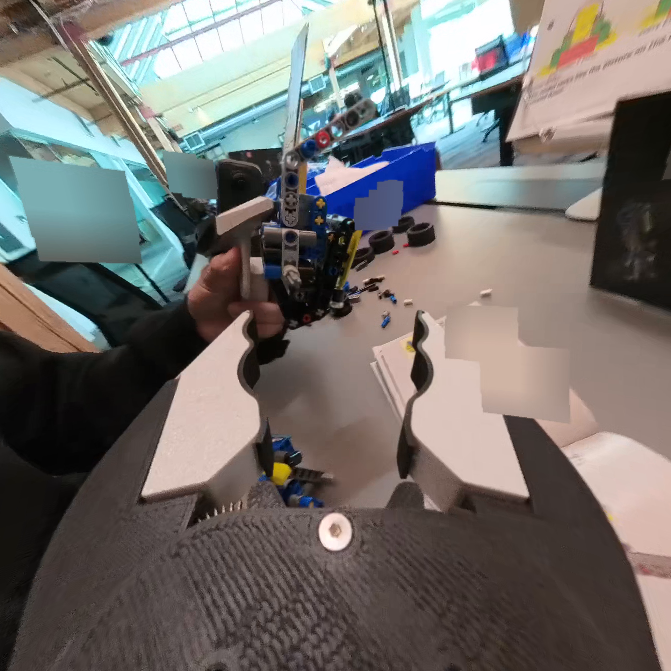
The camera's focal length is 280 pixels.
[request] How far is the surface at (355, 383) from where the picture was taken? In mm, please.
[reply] 270mm
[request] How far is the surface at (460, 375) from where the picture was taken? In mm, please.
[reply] 90mm
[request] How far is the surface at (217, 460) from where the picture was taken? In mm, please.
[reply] 65mm
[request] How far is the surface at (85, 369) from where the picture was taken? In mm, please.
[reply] 321mm
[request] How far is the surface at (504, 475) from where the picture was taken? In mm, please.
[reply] 62mm
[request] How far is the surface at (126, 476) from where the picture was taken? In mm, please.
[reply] 62mm
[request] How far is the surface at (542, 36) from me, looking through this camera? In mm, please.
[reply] 312mm
